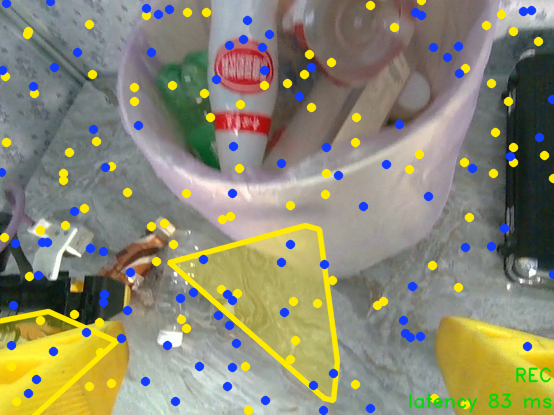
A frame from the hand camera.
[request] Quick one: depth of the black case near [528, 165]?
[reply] Approximately 38 centimeters.
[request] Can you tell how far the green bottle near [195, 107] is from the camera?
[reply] Approximately 29 centimeters.
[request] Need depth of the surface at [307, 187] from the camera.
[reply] Approximately 18 centimeters.
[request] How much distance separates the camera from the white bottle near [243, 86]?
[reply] Approximately 24 centimeters.
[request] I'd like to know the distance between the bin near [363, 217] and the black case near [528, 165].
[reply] Approximately 29 centimeters.
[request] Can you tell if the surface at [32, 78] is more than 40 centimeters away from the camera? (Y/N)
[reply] Y.
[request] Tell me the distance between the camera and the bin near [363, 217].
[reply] Approximately 21 centimeters.
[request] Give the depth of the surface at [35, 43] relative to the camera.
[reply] Approximately 71 centimeters.
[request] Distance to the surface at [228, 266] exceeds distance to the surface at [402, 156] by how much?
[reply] Approximately 33 centimeters.
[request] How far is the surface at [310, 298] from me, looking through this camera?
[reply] Approximately 45 centimeters.
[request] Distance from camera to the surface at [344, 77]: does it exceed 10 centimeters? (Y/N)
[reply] Y.
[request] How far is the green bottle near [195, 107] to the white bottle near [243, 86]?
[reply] Approximately 7 centimeters.
